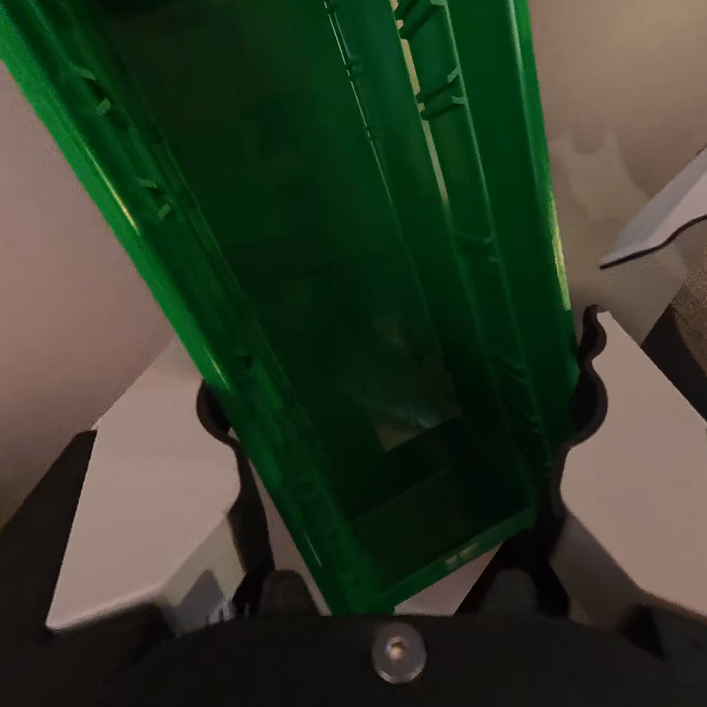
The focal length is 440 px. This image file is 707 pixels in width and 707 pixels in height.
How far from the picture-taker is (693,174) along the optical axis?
0.401 ft

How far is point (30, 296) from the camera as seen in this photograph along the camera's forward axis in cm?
18.0

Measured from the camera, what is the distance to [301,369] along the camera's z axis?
196 mm

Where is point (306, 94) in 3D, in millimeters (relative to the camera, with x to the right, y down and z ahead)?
(-16, -97, 165)

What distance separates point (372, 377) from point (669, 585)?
0.154m

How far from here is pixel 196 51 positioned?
155 millimetres

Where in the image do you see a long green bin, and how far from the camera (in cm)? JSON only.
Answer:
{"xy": [332, 221], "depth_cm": 18.1}

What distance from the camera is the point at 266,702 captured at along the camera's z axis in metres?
0.047

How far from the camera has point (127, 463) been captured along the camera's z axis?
0.082m

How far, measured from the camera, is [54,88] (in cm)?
8.1

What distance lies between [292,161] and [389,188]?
40 mm

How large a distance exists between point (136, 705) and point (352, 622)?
2.3 centimetres

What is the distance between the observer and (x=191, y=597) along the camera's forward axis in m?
0.066

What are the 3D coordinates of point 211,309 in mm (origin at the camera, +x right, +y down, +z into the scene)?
(-34, -11, 113)

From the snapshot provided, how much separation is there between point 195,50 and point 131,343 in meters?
0.112
